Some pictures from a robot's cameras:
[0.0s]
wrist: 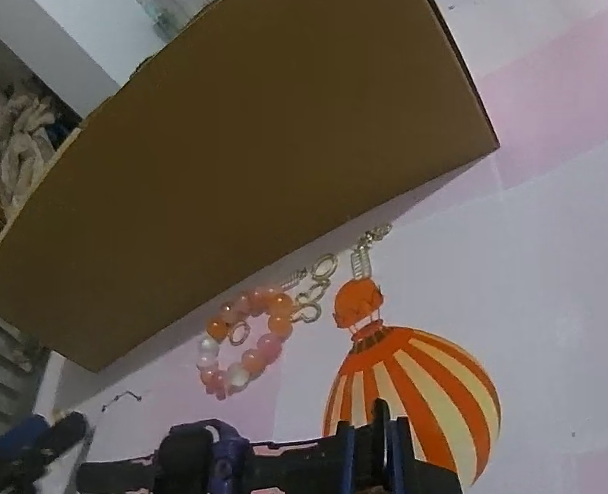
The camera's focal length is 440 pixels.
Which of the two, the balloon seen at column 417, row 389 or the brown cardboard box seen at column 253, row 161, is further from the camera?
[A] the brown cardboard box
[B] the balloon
A

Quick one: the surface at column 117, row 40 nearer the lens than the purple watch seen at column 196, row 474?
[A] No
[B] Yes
A

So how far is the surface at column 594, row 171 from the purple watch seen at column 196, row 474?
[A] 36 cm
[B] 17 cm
B

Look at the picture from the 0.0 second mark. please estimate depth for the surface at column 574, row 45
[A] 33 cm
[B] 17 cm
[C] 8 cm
B

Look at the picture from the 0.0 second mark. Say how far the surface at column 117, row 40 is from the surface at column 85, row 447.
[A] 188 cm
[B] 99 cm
A

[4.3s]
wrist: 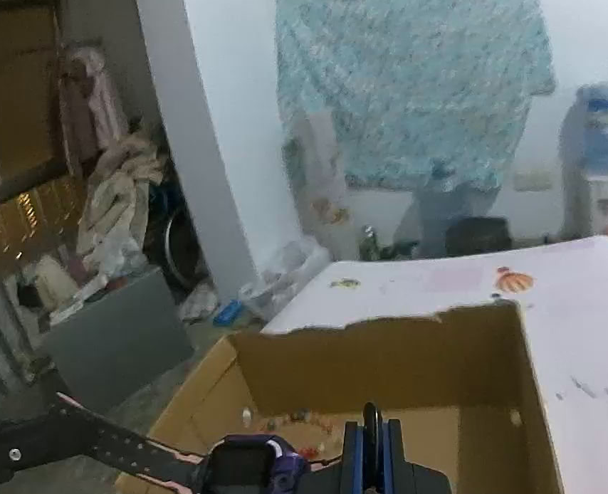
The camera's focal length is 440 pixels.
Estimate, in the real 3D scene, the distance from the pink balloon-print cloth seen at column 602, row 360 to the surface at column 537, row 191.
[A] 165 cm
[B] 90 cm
A

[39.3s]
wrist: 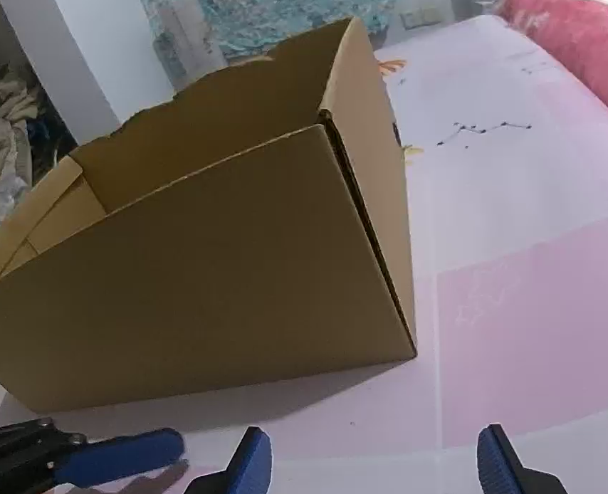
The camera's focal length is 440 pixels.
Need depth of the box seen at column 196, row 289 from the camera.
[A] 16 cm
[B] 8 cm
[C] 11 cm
A

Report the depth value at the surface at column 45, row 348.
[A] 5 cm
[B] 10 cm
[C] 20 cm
C

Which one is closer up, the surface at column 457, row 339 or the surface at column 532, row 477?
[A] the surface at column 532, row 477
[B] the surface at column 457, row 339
A

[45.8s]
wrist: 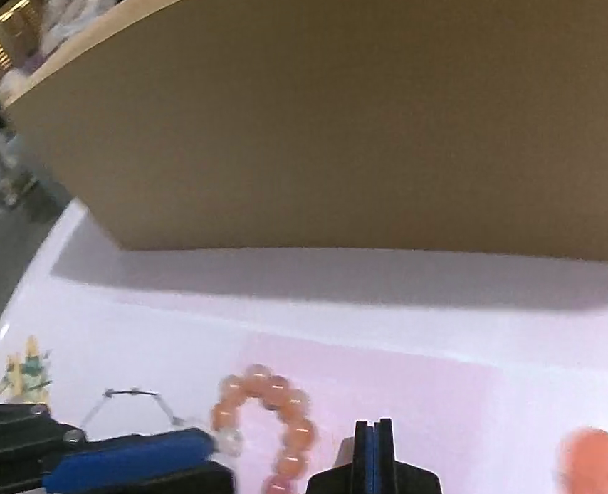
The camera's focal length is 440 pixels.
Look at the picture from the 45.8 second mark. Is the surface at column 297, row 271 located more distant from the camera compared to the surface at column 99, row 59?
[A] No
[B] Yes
B

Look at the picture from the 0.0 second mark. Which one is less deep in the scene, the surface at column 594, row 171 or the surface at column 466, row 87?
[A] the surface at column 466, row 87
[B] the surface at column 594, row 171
B

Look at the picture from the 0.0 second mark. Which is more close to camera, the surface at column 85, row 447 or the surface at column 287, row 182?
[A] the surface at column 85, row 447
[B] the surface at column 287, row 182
B

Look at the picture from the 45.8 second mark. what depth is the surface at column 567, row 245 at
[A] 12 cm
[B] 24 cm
A

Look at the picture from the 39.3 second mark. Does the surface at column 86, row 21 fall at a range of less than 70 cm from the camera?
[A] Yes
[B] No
B

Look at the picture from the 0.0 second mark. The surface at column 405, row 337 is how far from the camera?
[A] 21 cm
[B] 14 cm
B

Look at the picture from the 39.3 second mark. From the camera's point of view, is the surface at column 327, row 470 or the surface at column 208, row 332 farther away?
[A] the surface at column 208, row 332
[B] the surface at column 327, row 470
A

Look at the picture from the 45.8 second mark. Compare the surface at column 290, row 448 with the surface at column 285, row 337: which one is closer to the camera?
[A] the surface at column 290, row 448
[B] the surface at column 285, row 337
A

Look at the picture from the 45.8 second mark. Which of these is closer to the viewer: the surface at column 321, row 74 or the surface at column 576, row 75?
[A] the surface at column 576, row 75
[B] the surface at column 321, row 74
A

